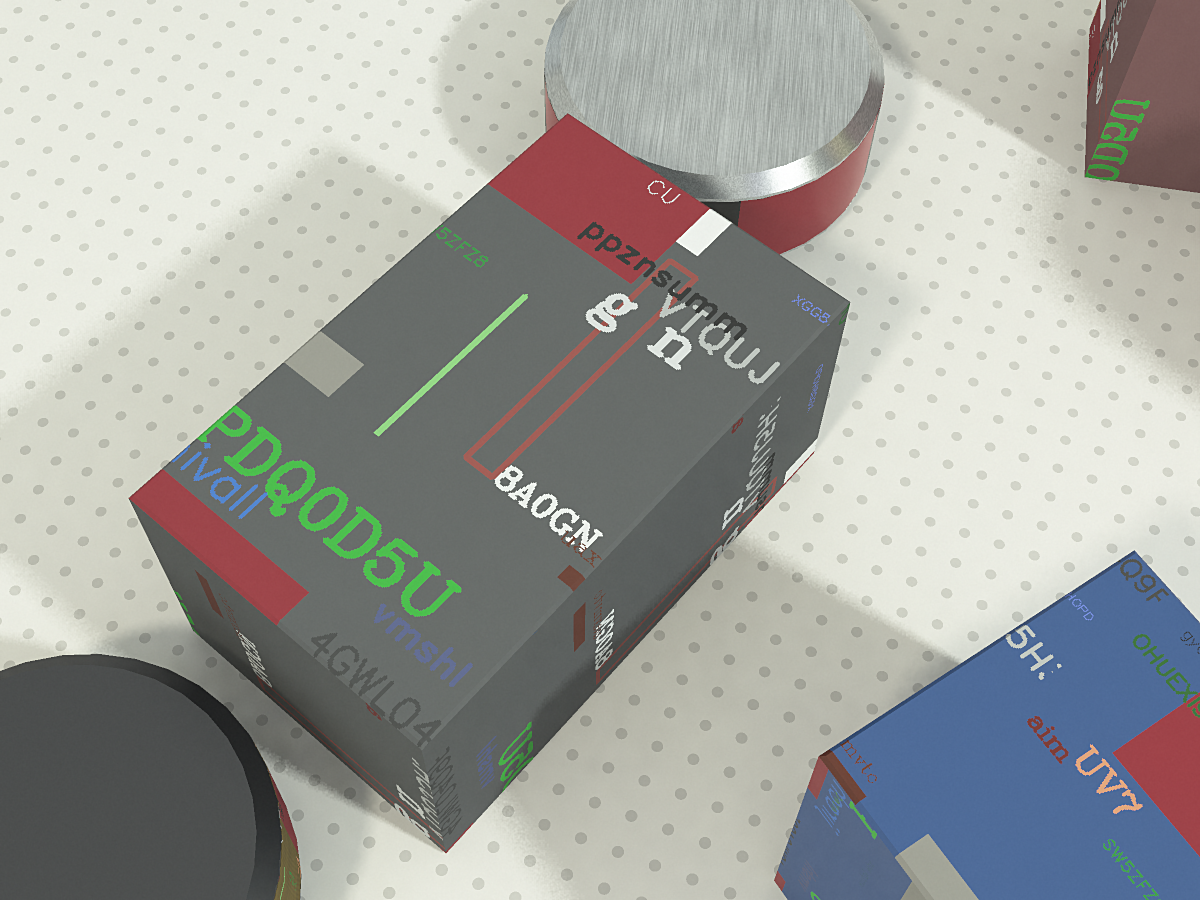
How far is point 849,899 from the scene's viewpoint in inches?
12.10

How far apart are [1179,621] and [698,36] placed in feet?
0.649

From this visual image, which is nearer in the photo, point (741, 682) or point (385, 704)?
point (385, 704)

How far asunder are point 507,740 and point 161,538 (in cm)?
7.9

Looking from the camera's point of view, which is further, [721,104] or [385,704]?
[721,104]

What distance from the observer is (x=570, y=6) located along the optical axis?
1.396ft

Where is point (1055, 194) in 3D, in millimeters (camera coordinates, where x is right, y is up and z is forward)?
(119, 67, 440)

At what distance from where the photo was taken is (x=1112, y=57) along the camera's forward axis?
42.8cm

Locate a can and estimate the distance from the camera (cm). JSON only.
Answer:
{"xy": [728, 101], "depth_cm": 40.8}

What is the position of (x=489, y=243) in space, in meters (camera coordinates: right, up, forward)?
(-0.023, 0.043, 0.350)

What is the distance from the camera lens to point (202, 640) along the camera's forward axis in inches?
14.72

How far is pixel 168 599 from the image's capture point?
1.243ft

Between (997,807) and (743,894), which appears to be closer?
(997,807)

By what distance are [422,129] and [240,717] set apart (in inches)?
6.65

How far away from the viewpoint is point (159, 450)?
39.8 centimetres

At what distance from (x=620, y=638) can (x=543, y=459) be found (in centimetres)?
5.3

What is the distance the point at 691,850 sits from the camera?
0.351m

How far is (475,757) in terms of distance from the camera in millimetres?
325
